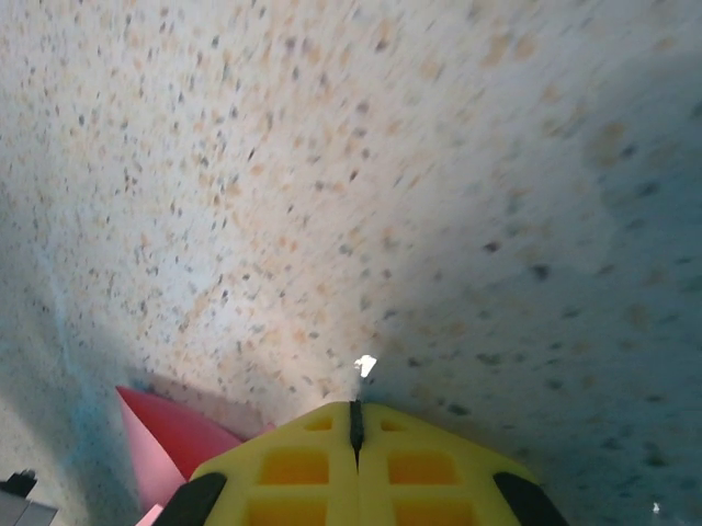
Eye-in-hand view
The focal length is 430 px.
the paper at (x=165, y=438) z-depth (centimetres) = 12
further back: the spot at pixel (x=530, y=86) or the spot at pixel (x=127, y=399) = spot at pixel (x=127, y=399)
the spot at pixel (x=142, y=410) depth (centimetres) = 13
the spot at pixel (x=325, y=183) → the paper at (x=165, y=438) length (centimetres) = 9
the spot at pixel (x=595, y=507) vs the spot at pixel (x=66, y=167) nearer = spot at pixel (x=595, y=507)
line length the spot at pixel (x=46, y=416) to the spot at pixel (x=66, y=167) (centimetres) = 14
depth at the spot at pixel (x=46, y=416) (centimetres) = 22
